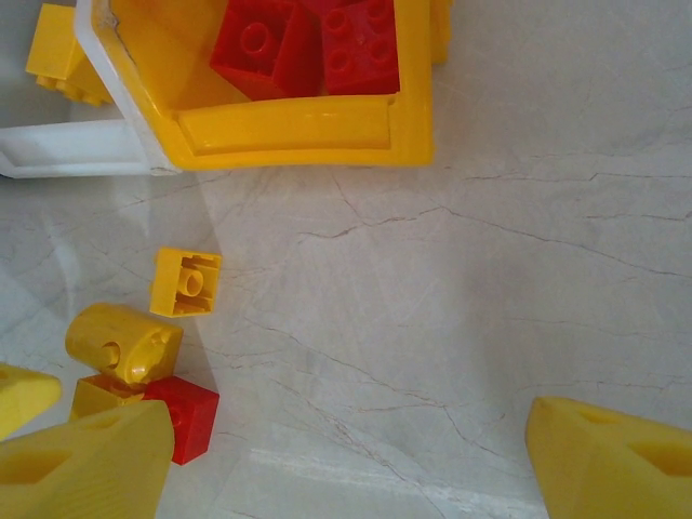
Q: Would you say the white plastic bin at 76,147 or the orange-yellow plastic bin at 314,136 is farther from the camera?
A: the white plastic bin
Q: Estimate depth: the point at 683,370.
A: approx. 0.154 m
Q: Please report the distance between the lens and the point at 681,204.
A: approx. 0.157 m
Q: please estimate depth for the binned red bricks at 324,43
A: approx. 0.165 m
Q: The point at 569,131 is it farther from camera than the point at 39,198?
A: no
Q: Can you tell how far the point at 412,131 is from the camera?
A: approx. 0.153 m
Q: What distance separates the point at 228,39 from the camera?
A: approx. 0.176 m
